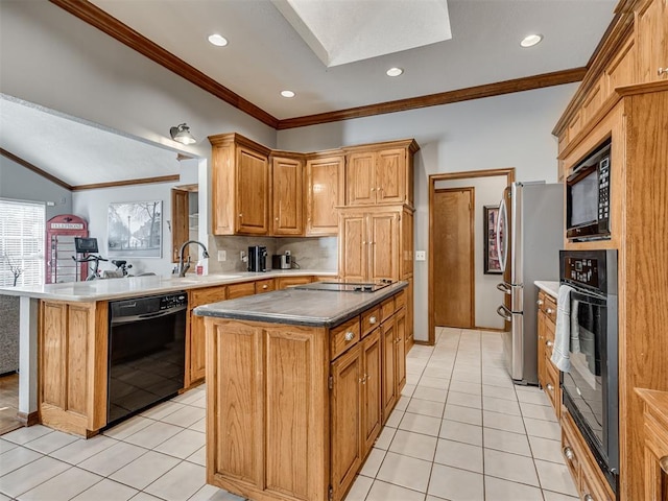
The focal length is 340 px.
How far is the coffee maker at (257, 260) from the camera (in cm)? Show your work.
Edges: (257, 245), (257, 272)
Physical size ≈ 34.9 cm
Apparent size = 272 - 245 = 27 px
Depth = focal length · physical size / apparent size = 340 · 34.9 / 27 = 439.5 cm
